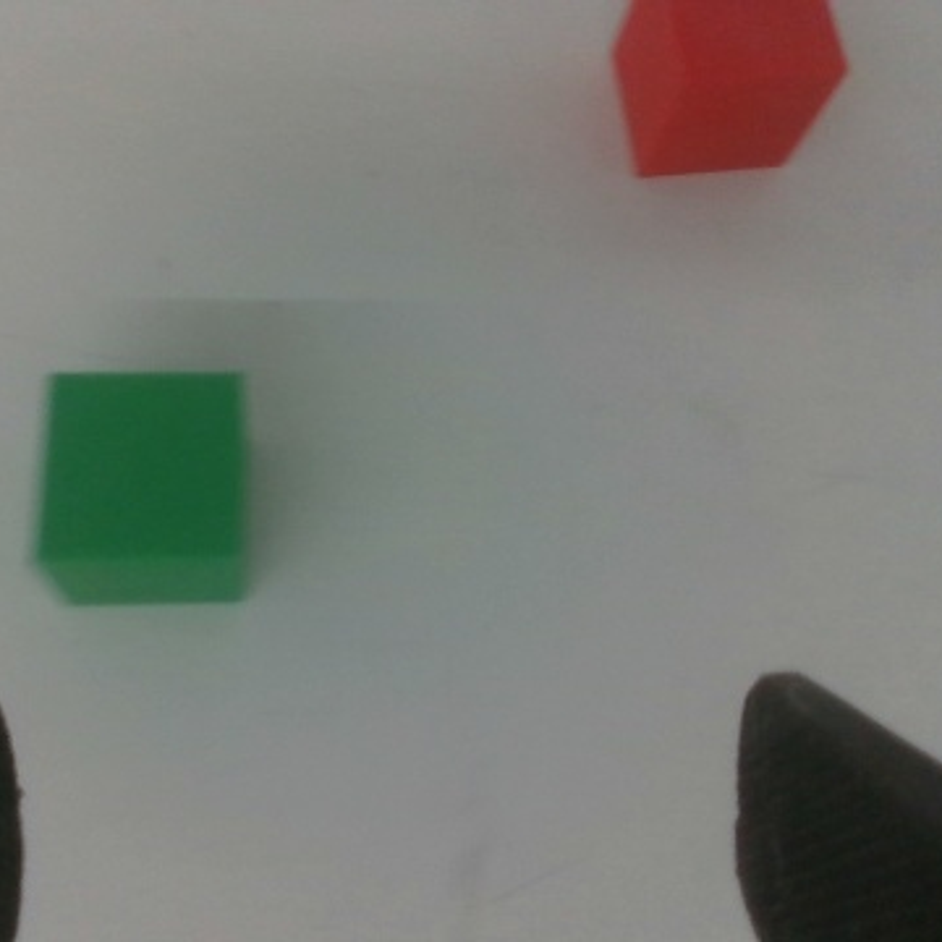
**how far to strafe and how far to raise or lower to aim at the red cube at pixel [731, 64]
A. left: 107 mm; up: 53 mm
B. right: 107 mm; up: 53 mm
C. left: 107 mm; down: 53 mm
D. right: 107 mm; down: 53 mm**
B. right: 107 mm; up: 53 mm

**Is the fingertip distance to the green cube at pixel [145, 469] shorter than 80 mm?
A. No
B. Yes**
A. No

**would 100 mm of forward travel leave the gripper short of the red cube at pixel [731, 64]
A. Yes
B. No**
A. Yes

